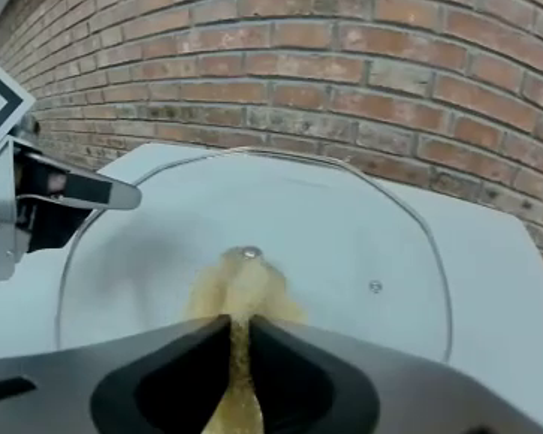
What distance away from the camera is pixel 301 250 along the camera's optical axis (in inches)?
10.15

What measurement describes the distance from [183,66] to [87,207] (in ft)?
1.579

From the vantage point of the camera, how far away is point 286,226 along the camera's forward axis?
286 millimetres

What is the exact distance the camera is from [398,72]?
0.345 m

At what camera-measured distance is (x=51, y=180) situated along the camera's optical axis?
12.2 cm

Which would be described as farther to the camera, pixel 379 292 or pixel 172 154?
pixel 172 154

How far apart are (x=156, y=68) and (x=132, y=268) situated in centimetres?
54.0

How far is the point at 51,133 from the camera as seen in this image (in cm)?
84.7

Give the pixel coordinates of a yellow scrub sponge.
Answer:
(240, 377)

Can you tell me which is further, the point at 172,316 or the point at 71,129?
the point at 71,129

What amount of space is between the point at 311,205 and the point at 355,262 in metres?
0.104

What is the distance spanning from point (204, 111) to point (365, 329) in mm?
557

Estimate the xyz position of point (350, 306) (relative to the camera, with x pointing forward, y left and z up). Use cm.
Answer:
(20.8, -7.7, -8.5)

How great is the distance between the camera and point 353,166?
486mm

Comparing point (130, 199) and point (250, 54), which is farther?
point (250, 54)

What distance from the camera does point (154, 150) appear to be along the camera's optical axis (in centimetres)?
44.9

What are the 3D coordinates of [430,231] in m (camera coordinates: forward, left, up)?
(0.282, -0.216, -0.021)

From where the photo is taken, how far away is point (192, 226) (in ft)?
0.923
